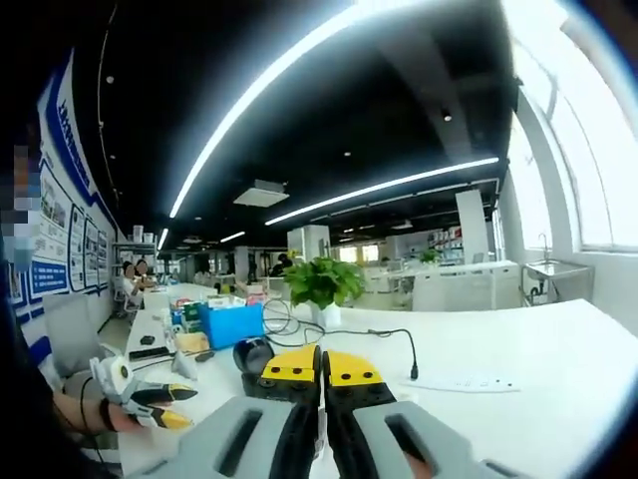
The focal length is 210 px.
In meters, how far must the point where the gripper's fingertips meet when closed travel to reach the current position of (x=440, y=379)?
0.408

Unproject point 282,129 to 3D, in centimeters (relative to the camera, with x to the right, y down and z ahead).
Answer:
(-64.6, -154.6, 242.7)

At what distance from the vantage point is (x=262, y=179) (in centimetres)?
369.1

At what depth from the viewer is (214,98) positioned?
1.628 m

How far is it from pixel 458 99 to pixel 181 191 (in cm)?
472.3

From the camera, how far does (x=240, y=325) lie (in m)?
0.684

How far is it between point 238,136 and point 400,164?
2689 mm

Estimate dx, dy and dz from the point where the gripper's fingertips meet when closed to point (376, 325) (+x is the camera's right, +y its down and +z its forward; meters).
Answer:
(0.181, 0.285, 0.728)

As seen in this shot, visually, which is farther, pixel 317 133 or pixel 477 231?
pixel 477 231

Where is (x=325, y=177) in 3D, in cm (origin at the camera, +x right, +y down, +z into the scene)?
(-11.6, -130.2, 382.0)

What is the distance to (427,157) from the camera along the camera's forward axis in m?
3.161

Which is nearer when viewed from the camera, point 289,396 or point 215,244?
point 289,396

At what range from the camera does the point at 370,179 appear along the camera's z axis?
3974mm

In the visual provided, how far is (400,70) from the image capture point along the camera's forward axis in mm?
1505

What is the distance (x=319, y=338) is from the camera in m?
0.750

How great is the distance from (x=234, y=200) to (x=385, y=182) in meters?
3.237

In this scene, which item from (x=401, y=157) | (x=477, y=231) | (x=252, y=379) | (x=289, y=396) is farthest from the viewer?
(x=477, y=231)

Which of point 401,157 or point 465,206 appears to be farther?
point 465,206

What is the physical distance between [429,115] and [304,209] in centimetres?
346.5

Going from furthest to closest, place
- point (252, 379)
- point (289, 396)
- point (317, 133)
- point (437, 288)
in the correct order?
point (317, 133), point (437, 288), point (252, 379), point (289, 396)

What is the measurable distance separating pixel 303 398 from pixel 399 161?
149.74 inches

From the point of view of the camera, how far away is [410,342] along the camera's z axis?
611 mm

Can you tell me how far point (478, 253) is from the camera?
13.464 ft

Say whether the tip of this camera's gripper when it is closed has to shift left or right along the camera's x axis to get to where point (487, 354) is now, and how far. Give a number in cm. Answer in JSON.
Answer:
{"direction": "right", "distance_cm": 40.4}

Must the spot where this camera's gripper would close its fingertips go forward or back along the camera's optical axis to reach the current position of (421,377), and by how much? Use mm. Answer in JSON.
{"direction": "forward", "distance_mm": 262}

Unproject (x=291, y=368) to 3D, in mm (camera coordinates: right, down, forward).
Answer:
(-17, 53, 80)

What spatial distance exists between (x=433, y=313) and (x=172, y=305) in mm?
1566
